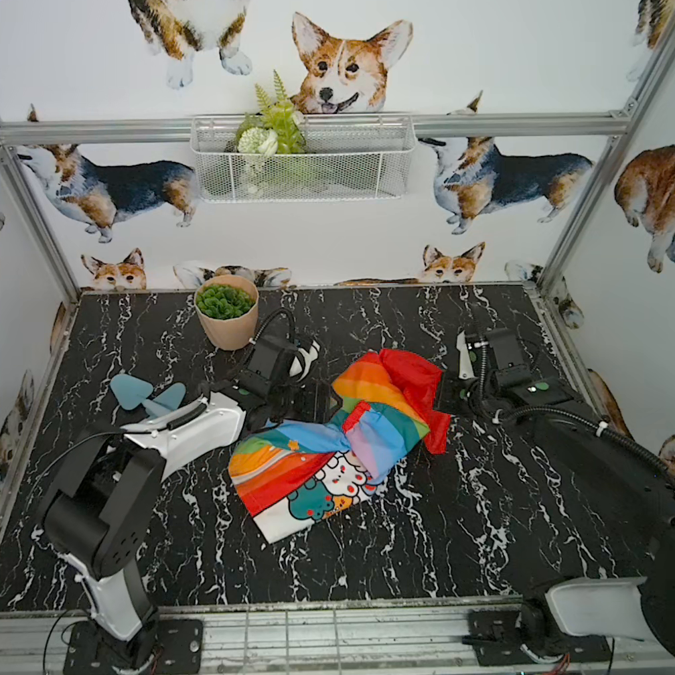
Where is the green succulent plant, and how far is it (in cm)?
(218, 302), 104.0 cm
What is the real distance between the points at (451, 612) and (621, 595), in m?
0.321
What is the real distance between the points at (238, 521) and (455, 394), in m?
0.433
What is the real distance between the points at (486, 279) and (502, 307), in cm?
10.9
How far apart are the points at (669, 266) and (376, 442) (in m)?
0.612
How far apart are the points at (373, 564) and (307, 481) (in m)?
0.172
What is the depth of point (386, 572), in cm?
82.3
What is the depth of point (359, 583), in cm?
81.2
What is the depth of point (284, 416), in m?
0.801
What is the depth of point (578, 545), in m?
0.847
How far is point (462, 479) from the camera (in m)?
0.926
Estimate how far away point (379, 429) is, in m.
0.933
